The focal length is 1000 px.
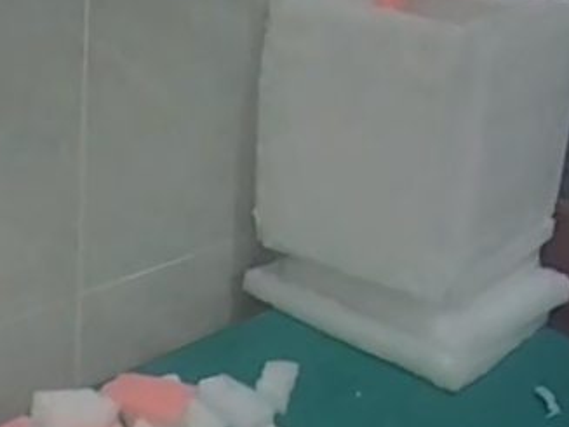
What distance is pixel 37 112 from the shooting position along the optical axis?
0.743 meters

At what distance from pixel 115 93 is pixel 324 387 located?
0.946ft

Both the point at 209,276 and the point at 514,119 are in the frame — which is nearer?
the point at 514,119

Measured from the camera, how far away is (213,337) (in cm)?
94.5

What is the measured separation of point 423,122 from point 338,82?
8.1 cm

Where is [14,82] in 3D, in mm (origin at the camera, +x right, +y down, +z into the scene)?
(-189, -92, 718)

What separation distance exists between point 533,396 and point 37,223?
43.1cm

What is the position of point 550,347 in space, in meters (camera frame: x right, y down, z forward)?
(0.238, 0.120, 0.888)

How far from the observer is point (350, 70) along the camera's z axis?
32.10 inches

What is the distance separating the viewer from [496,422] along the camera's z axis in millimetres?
812

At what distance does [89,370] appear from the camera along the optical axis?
0.853 metres

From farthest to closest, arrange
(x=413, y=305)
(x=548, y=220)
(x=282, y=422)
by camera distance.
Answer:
(x=548, y=220), (x=413, y=305), (x=282, y=422)

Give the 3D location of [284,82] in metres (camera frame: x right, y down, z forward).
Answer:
(0.000, -0.111, 0.856)

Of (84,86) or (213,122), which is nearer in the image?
(84,86)

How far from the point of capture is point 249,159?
3.046 feet

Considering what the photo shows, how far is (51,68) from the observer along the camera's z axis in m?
0.740

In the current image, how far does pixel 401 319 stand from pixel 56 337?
0.287m

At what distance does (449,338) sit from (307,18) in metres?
0.293

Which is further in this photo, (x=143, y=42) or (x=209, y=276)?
(x=209, y=276)

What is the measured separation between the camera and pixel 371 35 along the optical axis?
2.620 ft

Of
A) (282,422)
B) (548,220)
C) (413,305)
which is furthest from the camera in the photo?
(548,220)

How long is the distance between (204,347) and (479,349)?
251 millimetres

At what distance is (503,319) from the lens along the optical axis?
0.882m
